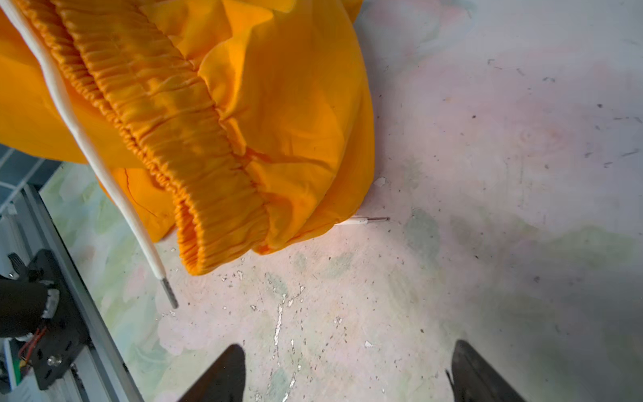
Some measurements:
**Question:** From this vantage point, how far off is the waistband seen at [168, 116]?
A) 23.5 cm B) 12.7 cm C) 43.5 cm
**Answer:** B

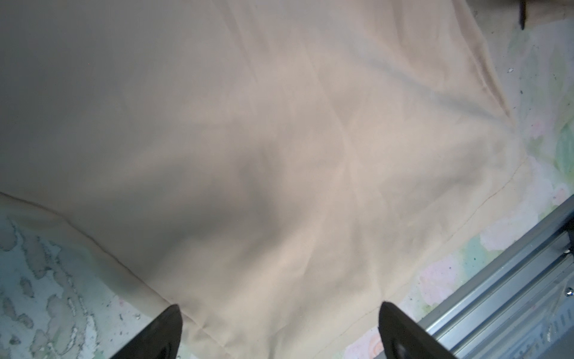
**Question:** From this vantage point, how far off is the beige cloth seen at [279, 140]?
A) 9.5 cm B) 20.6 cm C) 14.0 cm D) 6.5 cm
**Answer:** C

